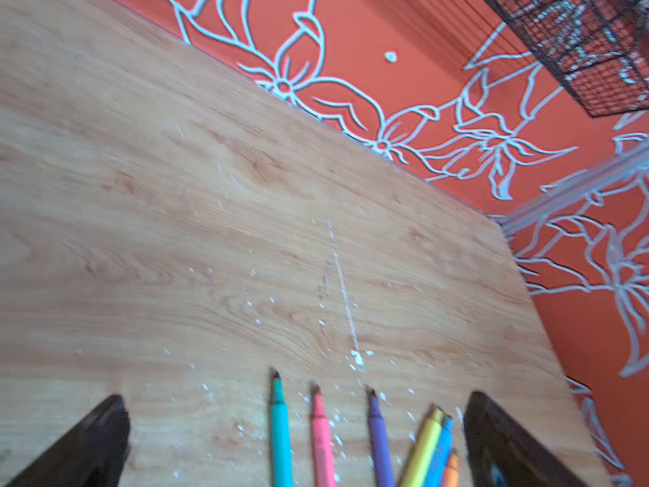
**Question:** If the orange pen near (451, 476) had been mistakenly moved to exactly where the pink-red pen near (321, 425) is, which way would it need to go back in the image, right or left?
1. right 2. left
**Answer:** 1

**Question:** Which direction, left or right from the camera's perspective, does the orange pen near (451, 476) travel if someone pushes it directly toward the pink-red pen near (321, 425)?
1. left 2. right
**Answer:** 1

